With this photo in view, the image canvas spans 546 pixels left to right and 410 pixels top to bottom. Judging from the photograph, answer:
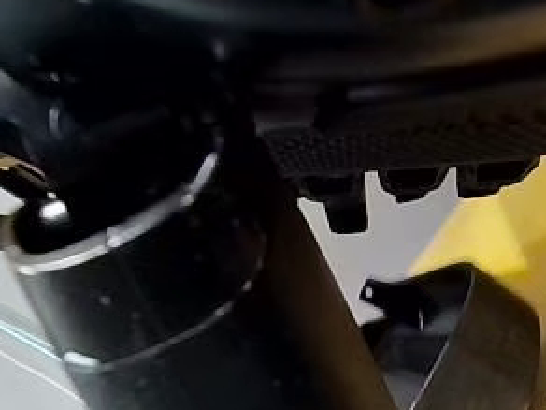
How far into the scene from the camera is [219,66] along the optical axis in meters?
0.054

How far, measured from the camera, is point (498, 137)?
72 millimetres

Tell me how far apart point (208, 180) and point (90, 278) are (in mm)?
14

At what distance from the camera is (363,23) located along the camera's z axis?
1.97 inches

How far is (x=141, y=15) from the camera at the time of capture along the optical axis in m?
0.051

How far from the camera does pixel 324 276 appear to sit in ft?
0.200

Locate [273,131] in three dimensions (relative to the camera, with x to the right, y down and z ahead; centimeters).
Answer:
(0.0, -0.8, 6.5)

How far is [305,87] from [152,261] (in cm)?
2.2

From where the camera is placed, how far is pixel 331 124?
6.5 centimetres

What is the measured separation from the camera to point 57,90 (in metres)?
0.056

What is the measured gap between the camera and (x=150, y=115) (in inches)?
2.19

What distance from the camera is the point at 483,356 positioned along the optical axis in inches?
6.55

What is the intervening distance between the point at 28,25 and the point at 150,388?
0.033m

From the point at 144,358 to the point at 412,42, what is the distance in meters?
0.038

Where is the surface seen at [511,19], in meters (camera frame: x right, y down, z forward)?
(0.021, -0.016, 0.051)

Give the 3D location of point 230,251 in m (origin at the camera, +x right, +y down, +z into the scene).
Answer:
(-0.004, 0.004, 0.053)

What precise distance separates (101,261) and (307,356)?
2.1 centimetres

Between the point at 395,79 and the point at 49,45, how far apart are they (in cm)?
3.1
